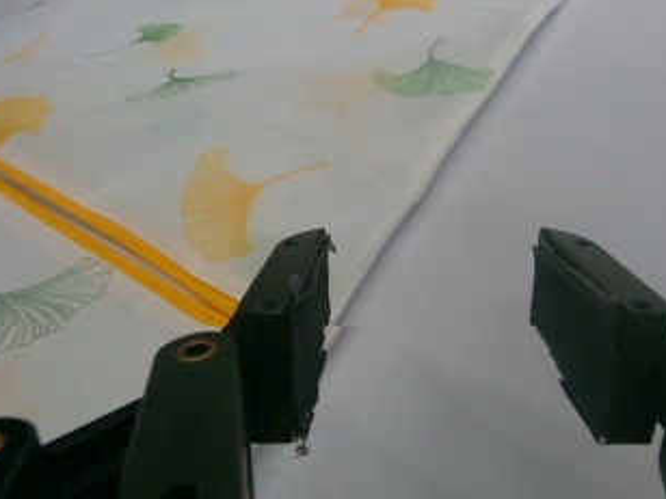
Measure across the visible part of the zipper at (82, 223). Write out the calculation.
Real size ≈ 1.5 cm
Opposite edges: (72, 241), (90, 212)
Size in the image = sqrt((90 - 72)^2 + (241 - 212)^2) = 34 px
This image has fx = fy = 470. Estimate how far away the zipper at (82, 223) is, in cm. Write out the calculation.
Depth = focal length * real size / size in the image = 470 * 1.5 / 34 = 20.7 cm
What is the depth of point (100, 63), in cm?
29.1
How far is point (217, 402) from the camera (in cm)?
5.8
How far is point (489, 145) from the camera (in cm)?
20.0
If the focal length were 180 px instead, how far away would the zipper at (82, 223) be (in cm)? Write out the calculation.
Depth = focal length * real size / size in the image = 180 * 1.5 / 34 = 7.9 cm
